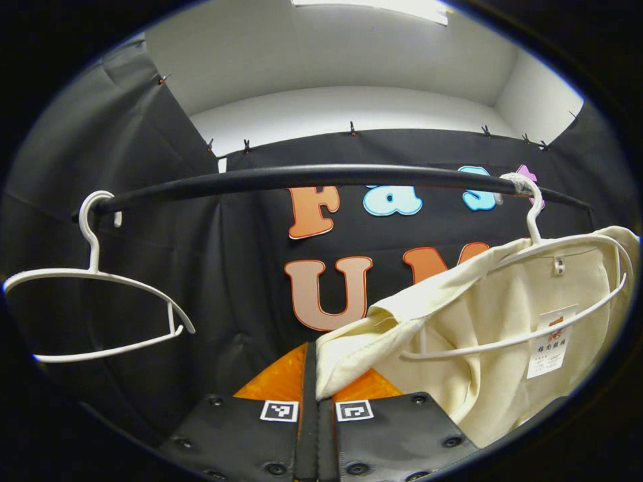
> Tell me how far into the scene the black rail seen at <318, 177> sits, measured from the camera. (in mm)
144 millimeters
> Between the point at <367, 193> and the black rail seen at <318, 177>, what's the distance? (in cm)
72.0 centimeters
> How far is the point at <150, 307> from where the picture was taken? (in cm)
39.2 centimeters
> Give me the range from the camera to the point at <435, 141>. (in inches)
35.0 inches
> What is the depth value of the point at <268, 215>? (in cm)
88.1 centimeters
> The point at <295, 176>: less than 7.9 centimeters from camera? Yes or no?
no
